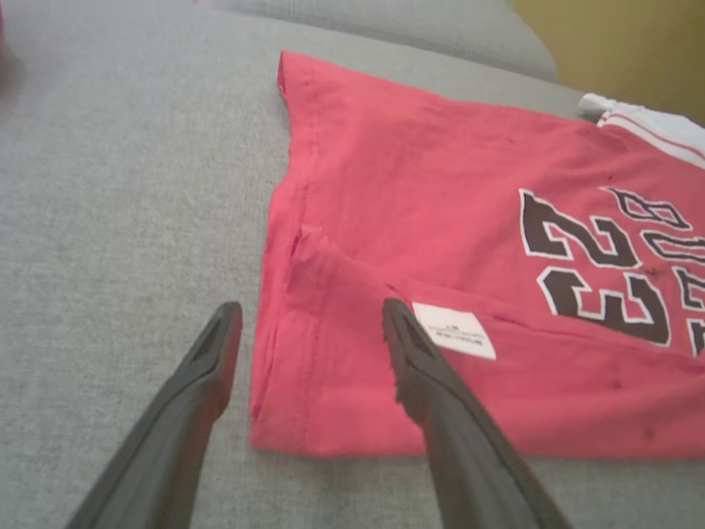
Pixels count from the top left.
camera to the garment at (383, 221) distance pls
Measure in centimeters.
Approximately 18.4 centimeters.
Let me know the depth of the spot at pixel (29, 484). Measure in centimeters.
I'd estimate 9.4 centimeters.
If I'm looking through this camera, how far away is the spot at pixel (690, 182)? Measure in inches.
I'd say 11.9 inches.
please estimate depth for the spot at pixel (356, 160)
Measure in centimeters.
19.2 centimeters from the camera.
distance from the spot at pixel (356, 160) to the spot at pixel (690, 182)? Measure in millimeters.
It's about 285 millimeters.
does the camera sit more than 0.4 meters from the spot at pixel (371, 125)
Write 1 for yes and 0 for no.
0
